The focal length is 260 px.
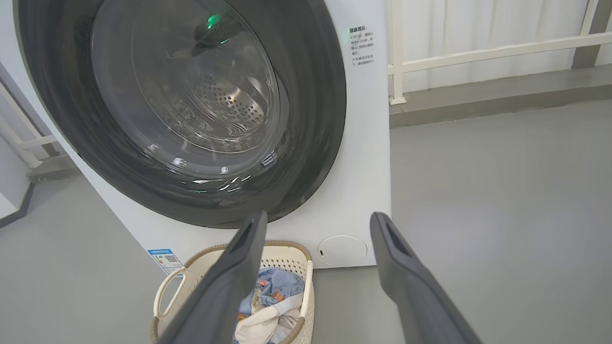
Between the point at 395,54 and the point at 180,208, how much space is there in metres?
1.014

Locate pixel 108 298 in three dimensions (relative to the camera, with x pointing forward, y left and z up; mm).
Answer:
(678, 516, -332)

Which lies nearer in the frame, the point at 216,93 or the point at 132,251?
the point at 216,93

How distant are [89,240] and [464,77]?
65.37 inches

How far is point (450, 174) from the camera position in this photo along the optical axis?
0.803m

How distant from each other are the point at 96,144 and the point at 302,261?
412 mm

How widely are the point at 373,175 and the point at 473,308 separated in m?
0.314

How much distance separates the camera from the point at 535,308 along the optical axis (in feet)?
1.457

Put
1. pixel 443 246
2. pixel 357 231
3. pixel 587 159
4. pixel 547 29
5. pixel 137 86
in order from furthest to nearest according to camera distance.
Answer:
pixel 547 29
pixel 587 159
pixel 443 246
pixel 357 231
pixel 137 86

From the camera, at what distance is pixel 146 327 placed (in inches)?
22.84

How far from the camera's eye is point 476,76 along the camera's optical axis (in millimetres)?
1198

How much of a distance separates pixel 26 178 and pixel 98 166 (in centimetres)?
157.3

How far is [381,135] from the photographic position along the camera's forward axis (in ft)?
1.291

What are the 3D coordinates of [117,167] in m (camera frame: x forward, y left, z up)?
(0.446, 0.320, 0.007)

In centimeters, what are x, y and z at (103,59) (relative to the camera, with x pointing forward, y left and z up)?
(37.9, 29.4, 16.4)

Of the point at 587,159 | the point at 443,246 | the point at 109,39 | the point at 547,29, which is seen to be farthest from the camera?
the point at 547,29

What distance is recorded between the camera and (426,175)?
32.45 inches

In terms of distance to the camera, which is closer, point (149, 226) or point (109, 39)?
point (109, 39)

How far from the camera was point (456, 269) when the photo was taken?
54.1 centimetres

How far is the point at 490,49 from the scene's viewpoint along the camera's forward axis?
1057mm

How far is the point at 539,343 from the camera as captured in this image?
1.314 feet

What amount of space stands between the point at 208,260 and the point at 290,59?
1.456 feet
